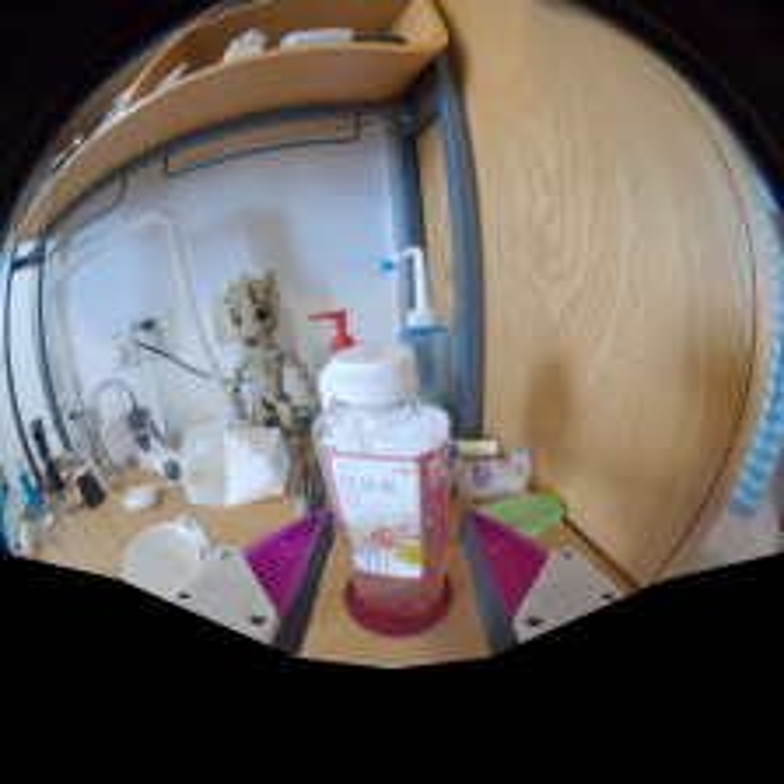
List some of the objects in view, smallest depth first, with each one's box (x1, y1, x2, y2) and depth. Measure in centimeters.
1. clear plastic bottle: [312, 346, 452, 616], 12.4 cm
2. dark red coaster: [343, 574, 452, 637], 17.6 cm
3. green plastic object: [476, 494, 564, 539], 24.9 cm
4. white tissue pack: [178, 420, 290, 508], 30.5 cm
5. clear plastic package: [452, 444, 532, 500], 30.9 cm
6. wooden figurine: [228, 270, 318, 441], 31.0 cm
7. blue wash bottle: [382, 245, 452, 416], 35.7 cm

